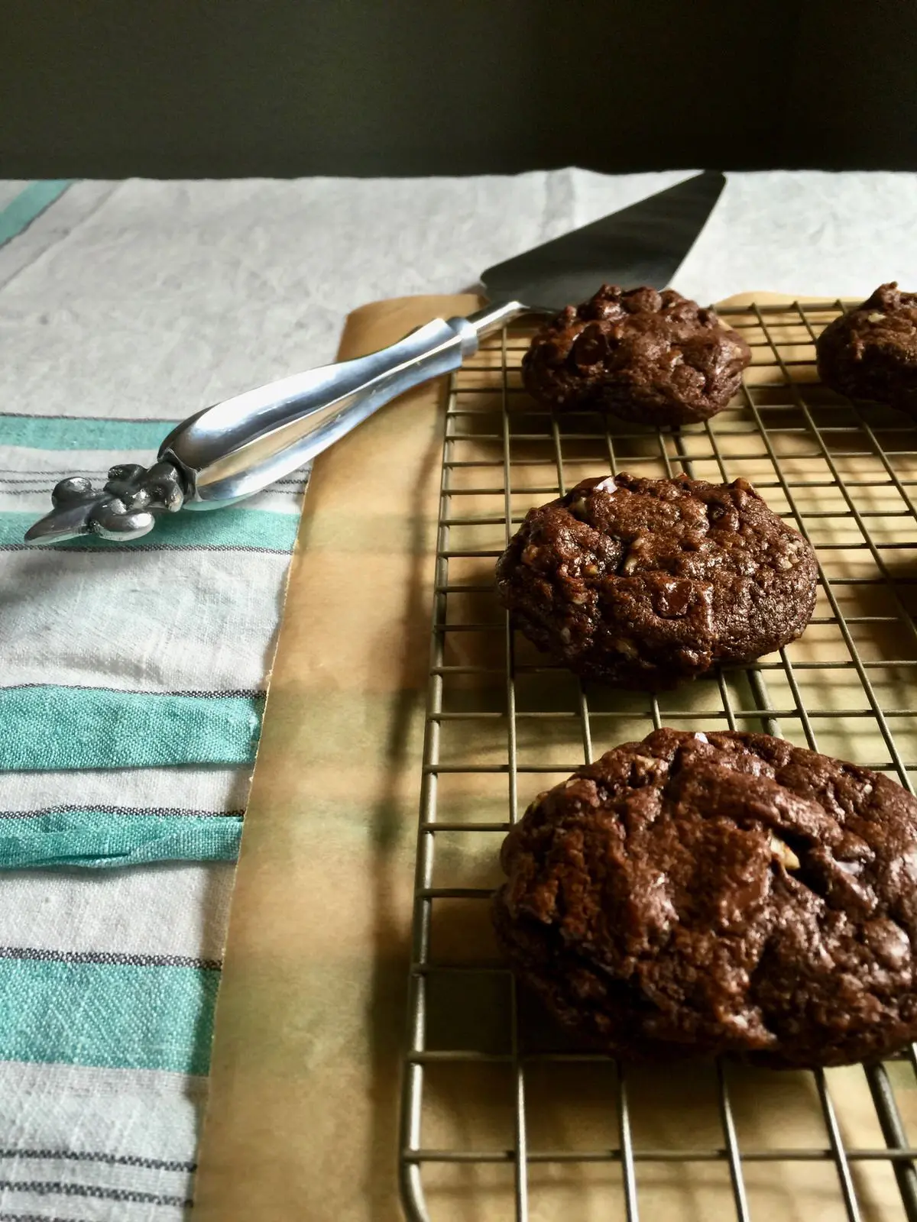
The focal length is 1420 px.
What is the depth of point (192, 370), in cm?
46.3
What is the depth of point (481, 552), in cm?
37.3
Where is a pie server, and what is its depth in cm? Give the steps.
Position in the image: (368, 382)
Edges: (26, 538), (720, 191)
Apparent span = √((720 - 26)² + (538 - 191)²) = 776 px
Real span ≈ 22.2 cm
Distance = focal length × real span / apparent span = 1420 × 22.2 / 776 = 40.6 cm
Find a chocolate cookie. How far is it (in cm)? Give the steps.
Position in the image: (658, 580)
Edges: (497, 580), (814, 577)
Apparent span = √((814 - 497)² + (580 - 577)²) = 317 px
Real span ≈ 7.6 cm
Distance = focal length × real span / apparent span = 1420 × 7.6 / 317 = 34.0 cm
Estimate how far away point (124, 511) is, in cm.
36.0
